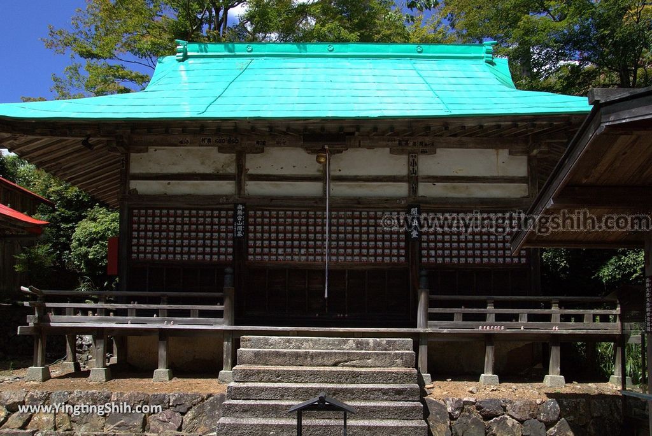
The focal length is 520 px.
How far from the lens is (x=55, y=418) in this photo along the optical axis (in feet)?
26.7

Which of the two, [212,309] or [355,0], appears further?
[355,0]

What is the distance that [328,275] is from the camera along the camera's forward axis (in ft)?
33.6

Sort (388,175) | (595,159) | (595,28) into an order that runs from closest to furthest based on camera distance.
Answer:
(595,159) → (388,175) → (595,28)

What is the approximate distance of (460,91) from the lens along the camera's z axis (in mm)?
10586

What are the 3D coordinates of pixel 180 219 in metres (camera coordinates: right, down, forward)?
(-2.85, 0.03, 10.26)

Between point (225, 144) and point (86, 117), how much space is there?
2490mm

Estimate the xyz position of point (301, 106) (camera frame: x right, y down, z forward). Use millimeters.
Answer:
(-449, -2048, 9609)

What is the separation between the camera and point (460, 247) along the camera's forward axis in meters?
10.2

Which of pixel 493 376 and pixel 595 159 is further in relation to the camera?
pixel 493 376

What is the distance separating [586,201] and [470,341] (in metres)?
4.51

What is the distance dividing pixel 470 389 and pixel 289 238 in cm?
422

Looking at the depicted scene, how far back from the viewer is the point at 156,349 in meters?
9.85

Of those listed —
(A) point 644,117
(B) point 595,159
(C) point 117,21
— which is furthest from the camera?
(C) point 117,21

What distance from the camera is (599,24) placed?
1697cm

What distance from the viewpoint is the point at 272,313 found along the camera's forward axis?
10.2 m

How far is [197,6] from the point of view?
23969 millimetres

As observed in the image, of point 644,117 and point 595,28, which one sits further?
point 595,28

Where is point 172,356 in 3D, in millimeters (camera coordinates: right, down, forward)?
(-2865, 2580, 9766)

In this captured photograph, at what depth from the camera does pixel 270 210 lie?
10227mm

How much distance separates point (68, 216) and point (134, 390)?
14.4 metres

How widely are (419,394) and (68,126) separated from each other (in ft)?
24.2

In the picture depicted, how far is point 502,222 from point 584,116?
2417mm
